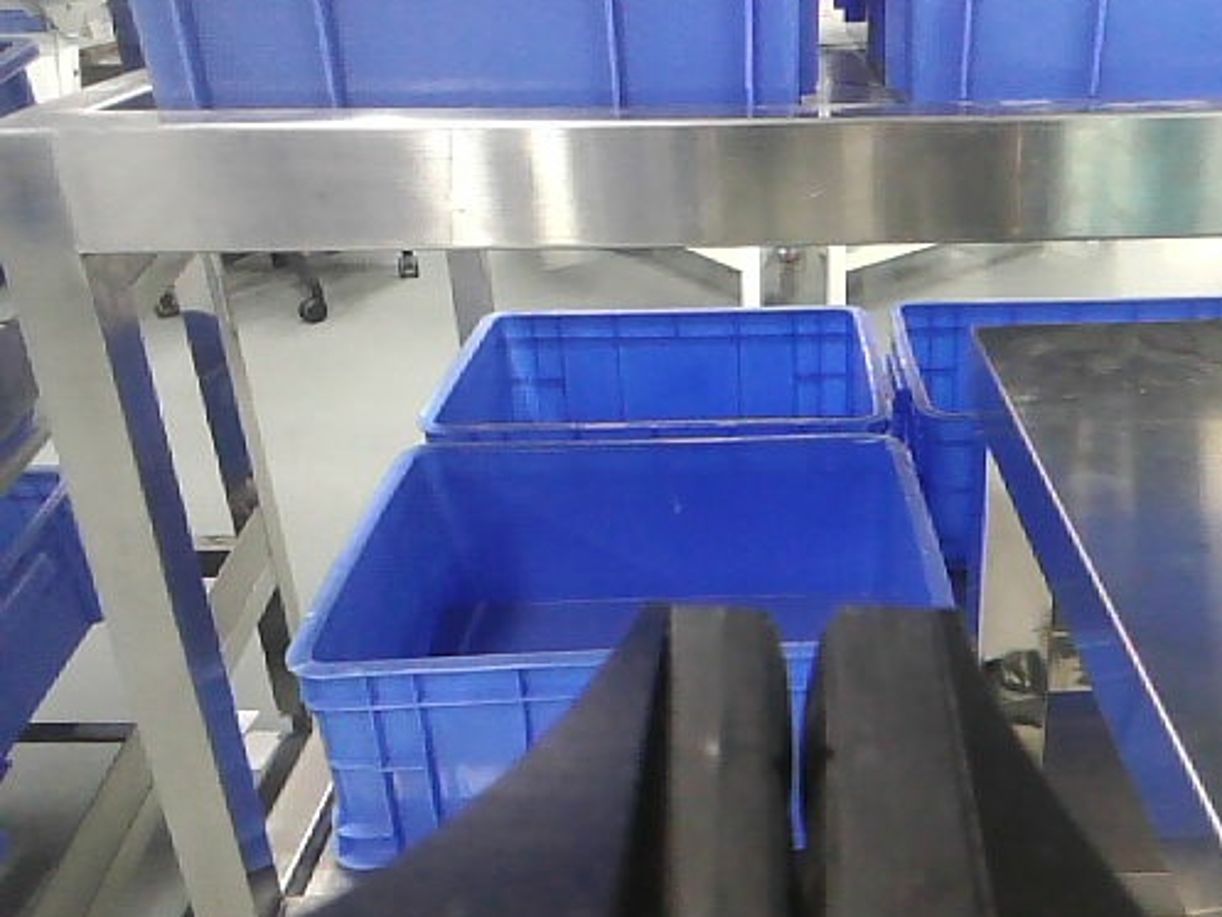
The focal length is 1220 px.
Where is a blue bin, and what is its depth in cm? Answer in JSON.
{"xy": [500, 566], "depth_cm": 105.3}
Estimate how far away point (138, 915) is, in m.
1.204
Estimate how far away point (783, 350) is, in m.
1.273
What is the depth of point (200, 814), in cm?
73.1
